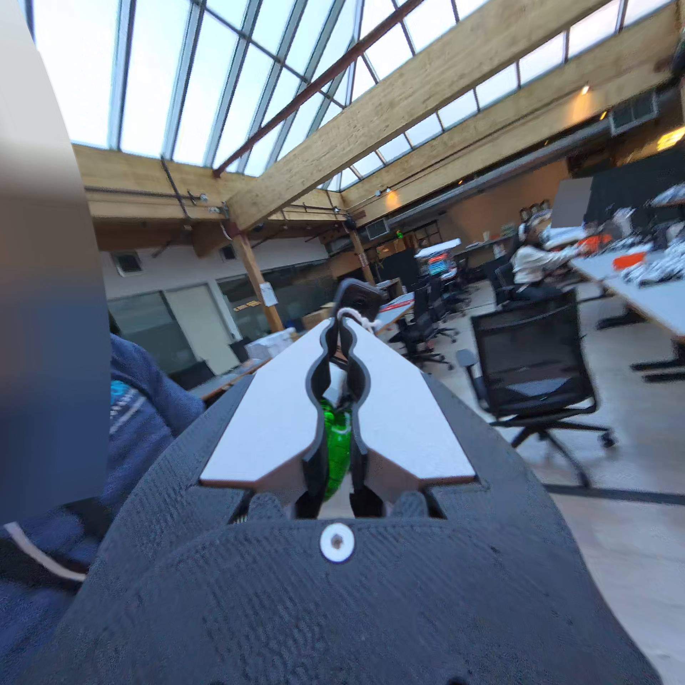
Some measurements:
Q1. From the camera's viewpoint, is the surface at (512, 25) closer in than the surface at (495, 406)?
(A) No
(B) Yes
A1. A

Q2. From the camera's viewpoint, is the surface at (260, 55) closer in than the surface at (248, 527)?
(A) Yes
(B) No
A2. B

Q3. From the camera's viewpoint, is the surface at (127, 287) closer in than the surface at (559, 331)?
(A) No
(B) Yes
A3. A

Q4. Is the surface at (678, 349) less than 4.9 meters away from where the picture was taken?
(A) No
(B) Yes
A4. B

Q5. Estimate the real-world distance between the surface at (678, 349) and the surface at (512, 25).
(A) 3.3 meters
(B) 1.8 meters
A5. A

